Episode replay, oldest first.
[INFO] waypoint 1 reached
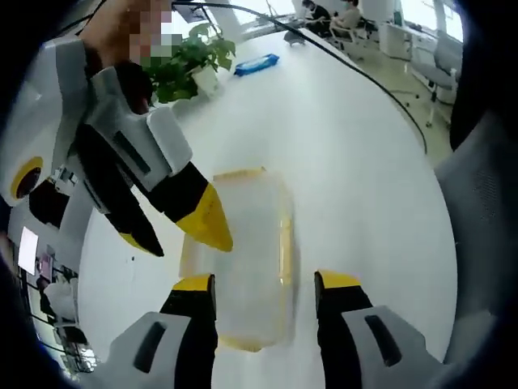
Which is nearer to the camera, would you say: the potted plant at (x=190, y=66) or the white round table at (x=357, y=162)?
the white round table
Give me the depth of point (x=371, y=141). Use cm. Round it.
24 cm
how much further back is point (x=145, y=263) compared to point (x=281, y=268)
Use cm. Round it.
7 cm
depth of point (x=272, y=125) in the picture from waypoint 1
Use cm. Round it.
33 cm
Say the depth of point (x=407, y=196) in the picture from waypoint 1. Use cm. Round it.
18 cm
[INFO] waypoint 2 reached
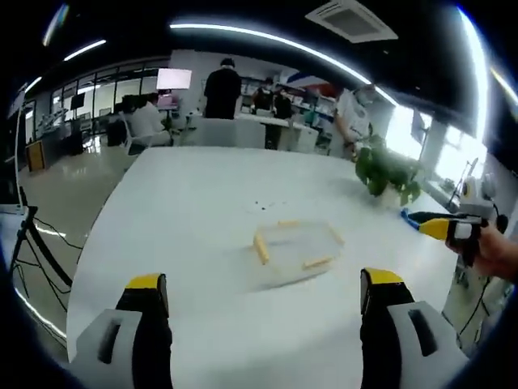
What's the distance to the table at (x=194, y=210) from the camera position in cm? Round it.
44 cm
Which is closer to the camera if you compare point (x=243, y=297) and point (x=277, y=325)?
point (x=277, y=325)
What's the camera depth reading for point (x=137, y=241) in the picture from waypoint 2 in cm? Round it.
30 cm
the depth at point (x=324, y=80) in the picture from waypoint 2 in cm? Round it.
462 cm
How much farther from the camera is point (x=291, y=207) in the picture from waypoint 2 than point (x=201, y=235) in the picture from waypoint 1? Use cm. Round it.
45 cm
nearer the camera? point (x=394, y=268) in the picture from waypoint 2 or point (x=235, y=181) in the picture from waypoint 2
point (x=394, y=268) in the picture from waypoint 2
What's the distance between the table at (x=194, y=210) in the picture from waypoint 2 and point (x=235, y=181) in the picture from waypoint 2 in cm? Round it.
22 cm
